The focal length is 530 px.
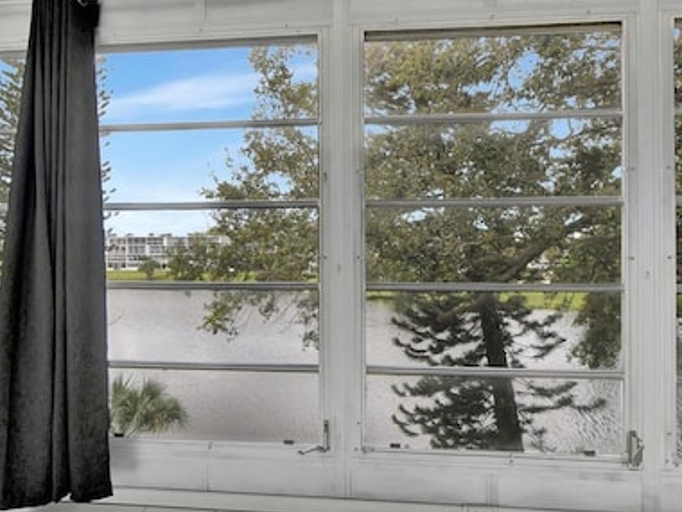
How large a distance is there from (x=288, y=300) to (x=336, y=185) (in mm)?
605

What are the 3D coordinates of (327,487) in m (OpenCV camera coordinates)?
(-0.07, 1.09, 2.51)

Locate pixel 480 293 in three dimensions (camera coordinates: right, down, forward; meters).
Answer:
(0.65, 0.17, 2.50)

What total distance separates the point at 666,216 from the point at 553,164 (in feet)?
1.74

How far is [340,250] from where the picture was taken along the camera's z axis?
2504 millimetres

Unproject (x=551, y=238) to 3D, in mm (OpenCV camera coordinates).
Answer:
(968, -84, 2463)

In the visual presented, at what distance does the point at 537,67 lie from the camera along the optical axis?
2476mm

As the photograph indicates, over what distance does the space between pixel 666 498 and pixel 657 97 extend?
1766 millimetres

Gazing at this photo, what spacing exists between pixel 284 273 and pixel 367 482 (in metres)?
1.05

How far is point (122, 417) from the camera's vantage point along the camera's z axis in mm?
2648

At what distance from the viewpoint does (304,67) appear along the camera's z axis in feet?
8.43

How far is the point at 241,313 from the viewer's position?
2.61 meters

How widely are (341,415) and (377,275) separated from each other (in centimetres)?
68

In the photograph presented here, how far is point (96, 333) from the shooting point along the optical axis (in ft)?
8.01

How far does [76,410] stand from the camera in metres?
2.39

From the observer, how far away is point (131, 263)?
2661mm

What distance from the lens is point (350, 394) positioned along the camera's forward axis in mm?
2509

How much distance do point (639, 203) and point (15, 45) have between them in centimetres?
314
